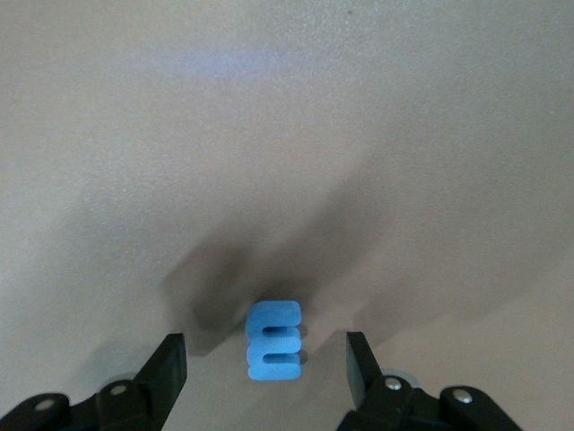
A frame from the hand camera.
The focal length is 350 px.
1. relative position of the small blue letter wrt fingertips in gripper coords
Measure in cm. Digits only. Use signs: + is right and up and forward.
(+0.4, +0.8, -1.4)
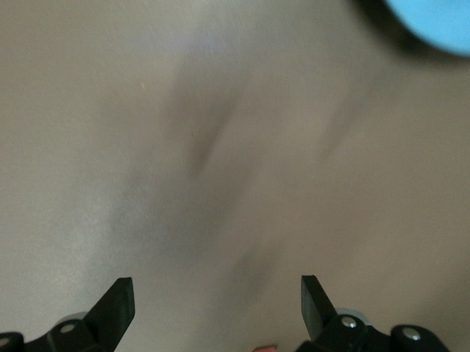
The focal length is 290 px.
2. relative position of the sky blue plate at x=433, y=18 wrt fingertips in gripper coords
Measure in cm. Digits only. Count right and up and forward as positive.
(+14.0, +16.0, +3.8)
